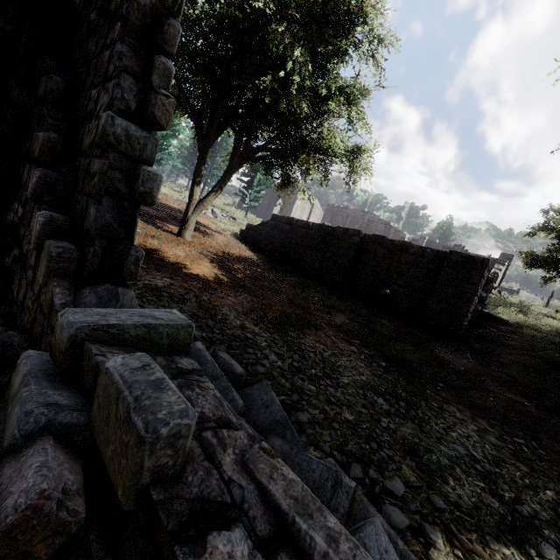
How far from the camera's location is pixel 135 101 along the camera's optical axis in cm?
293

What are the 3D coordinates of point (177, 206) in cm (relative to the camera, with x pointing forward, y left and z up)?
(1695, 622, 442)

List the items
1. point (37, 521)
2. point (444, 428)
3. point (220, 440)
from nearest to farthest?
point (37, 521), point (220, 440), point (444, 428)

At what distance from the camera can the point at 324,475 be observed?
6.55ft

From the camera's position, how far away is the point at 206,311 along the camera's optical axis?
587 centimetres

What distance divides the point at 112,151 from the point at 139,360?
7.88ft

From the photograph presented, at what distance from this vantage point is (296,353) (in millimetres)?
5512

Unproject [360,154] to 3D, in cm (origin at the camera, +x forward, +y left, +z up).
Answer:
(1225, -350, 549)

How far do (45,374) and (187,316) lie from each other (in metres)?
3.65

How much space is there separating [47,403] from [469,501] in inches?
174

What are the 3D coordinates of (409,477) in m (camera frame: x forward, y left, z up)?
(3.39, -1.56, -2.39)

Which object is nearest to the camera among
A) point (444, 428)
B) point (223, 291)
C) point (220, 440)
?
point (220, 440)

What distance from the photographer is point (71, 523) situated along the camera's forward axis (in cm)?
101

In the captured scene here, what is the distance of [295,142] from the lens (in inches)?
420

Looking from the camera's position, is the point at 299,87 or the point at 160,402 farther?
the point at 299,87

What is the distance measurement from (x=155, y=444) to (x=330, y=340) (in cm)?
616

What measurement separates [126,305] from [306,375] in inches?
130

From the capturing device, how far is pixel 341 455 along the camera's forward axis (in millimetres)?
3363

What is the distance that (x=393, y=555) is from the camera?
6.17 feet

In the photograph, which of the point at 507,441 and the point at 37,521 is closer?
the point at 37,521

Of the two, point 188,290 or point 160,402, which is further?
point 188,290

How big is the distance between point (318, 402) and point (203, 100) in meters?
10.1

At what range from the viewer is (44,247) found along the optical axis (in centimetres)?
270
